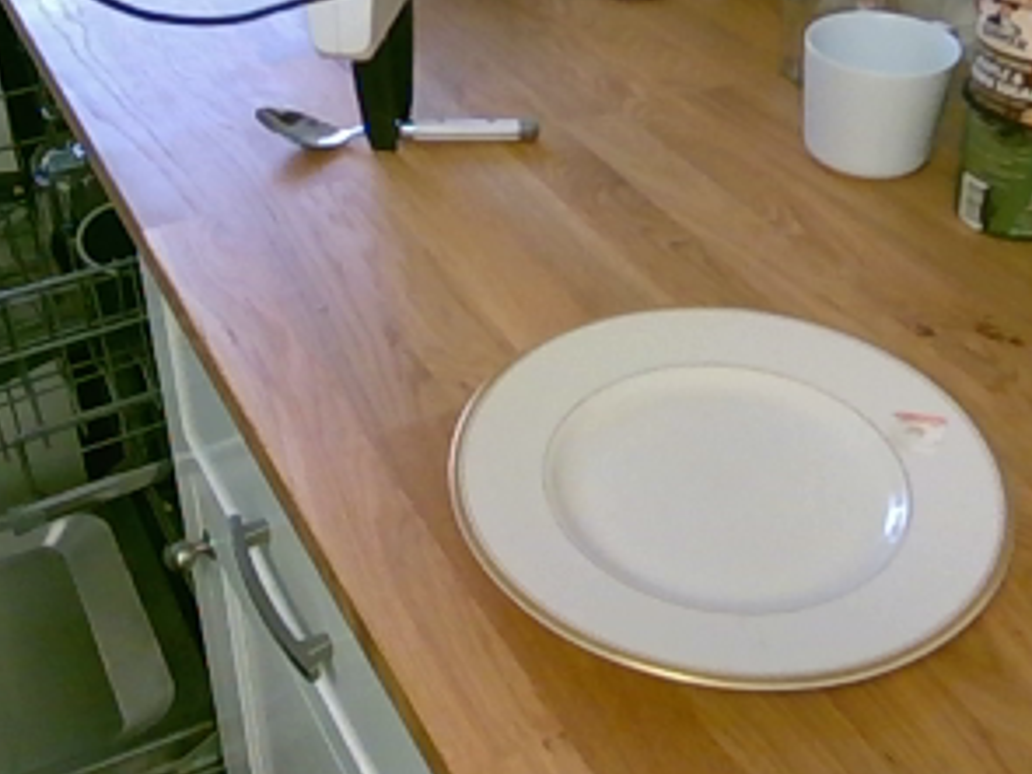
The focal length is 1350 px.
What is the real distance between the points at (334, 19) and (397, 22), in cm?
13.4
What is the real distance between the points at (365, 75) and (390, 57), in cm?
2.0
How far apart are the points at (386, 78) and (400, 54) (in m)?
0.066
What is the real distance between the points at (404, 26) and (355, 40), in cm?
13.1
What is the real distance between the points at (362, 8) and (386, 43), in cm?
7.8
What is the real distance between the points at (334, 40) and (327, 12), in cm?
1.7
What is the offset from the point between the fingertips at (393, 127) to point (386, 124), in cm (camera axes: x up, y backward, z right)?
-0.1, 4.0, -0.1
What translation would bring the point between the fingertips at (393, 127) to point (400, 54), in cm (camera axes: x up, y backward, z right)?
5.1, 0.4, 0.5
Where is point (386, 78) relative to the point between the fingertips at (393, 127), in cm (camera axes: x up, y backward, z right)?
2.6, 6.5, 0.1
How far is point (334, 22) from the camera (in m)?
0.801
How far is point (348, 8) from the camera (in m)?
0.796
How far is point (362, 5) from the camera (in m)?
0.793
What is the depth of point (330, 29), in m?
0.804
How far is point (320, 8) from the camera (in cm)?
79.9
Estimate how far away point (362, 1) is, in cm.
79.3
